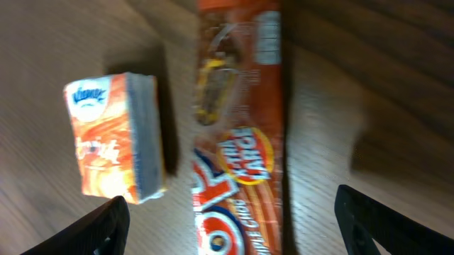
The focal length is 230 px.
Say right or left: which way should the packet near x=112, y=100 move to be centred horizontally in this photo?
right

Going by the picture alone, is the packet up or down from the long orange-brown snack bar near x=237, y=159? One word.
up

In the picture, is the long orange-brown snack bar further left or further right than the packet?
right

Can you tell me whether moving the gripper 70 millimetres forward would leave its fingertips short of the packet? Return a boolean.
false

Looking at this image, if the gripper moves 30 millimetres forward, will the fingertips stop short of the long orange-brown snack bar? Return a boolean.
false

